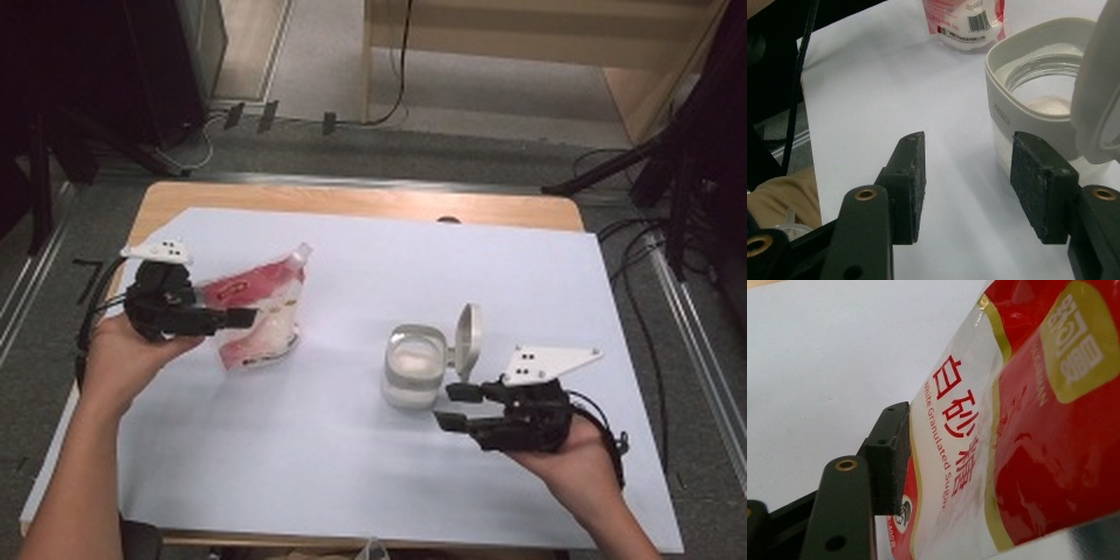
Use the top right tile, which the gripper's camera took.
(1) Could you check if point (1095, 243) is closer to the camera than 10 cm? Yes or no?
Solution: yes
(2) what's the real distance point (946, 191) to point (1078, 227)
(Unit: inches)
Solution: Straight line: 6.0 in.
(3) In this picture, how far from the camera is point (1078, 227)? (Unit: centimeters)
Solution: About 6.7 cm from the camera.
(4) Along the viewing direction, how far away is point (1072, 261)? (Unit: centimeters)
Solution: It's roughly 6.8 cm from the lens.
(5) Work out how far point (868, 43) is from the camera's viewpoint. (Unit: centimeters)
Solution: It's about 40.8 cm away.
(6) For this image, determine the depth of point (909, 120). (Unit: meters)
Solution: Roughly 0.282 m.
